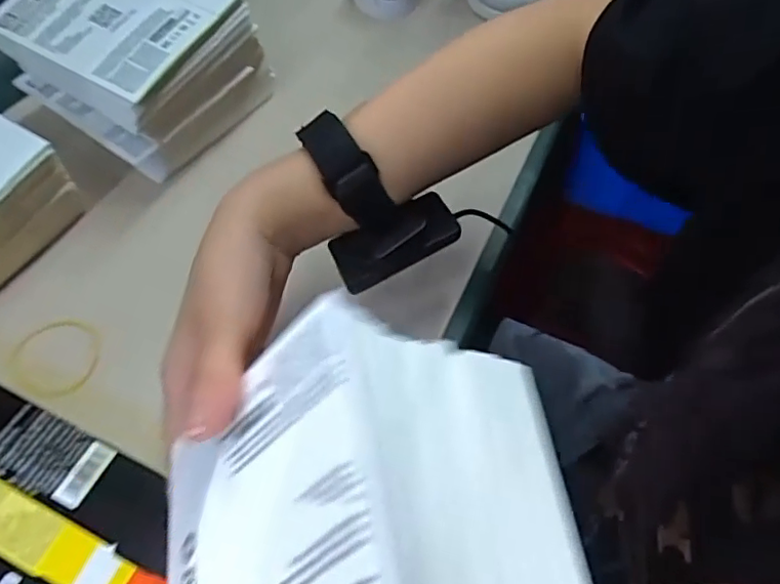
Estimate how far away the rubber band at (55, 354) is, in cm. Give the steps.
Endpoints: (10, 359), (100, 359)
Actual span ≈ 5.2 cm
Span in pixels = 100 - 10 = 90 px
Focal length ≈ 600 px
Distance from the camera = focal length × actual span / span in pixels = 600 × 5.2 / 90 = 34.7 cm
